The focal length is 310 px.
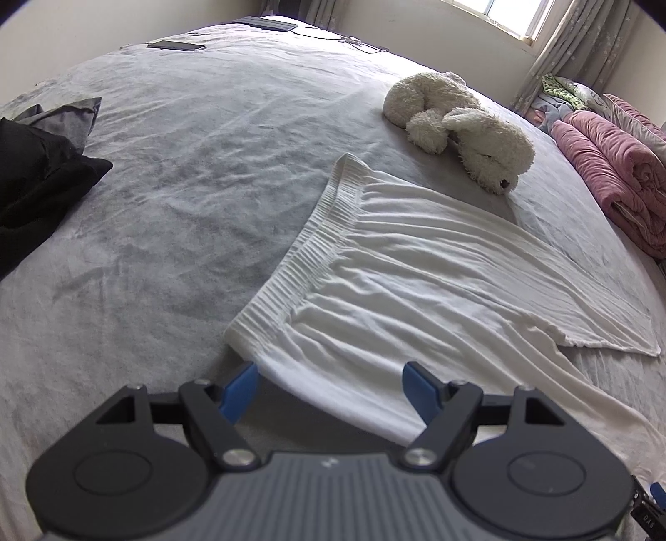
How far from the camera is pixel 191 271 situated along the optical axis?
0.20m

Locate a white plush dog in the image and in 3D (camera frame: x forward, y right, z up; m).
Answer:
(462, 129), at (0.369, 0.191, 0.233)

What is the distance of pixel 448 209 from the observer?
1.080ft

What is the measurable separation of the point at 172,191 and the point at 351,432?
24.3cm

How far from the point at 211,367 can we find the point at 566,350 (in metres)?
0.33

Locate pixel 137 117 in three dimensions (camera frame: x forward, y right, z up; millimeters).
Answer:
(306, -253, 233)

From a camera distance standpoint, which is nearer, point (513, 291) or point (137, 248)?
point (137, 248)

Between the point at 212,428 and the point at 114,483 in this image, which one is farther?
the point at 212,428

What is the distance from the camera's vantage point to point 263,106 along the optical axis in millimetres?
381

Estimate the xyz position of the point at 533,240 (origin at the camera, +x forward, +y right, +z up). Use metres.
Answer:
(0.354, 0.280, 0.072)

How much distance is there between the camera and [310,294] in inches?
8.25

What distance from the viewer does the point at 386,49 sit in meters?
1.78

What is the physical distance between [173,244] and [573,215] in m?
0.74

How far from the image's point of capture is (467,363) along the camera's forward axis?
212mm

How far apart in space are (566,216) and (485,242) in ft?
1.24

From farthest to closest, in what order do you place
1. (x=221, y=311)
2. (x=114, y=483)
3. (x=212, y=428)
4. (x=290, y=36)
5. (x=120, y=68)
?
1. (x=290, y=36)
2. (x=120, y=68)
3. (x=221, y=311)
4. (x=212, y=428)
5. (x=114, y=483)

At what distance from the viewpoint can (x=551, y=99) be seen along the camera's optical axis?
1.32m

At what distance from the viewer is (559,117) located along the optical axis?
1.19 metres
